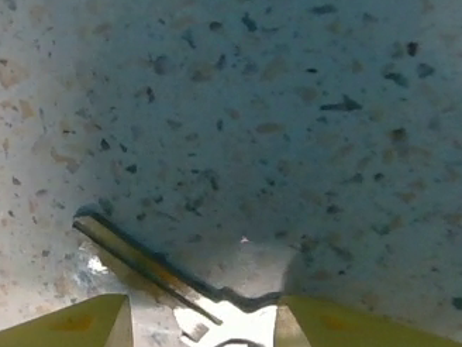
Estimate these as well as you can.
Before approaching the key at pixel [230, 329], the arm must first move 0.5 cm right and 0.4 cm down.
